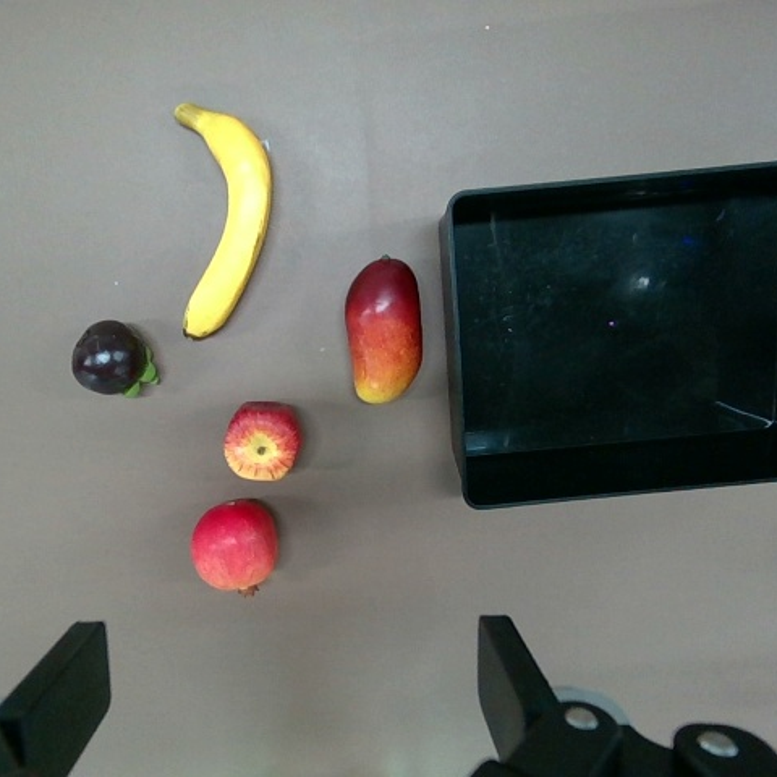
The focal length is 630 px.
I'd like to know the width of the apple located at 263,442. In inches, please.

2.5 in or so.

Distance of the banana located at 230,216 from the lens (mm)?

The camera is 501 mm from the banana located at 230,216.

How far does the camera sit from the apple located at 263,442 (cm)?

Roughly 51.6 cm.

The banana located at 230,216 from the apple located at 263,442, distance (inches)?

7.3 in or so.

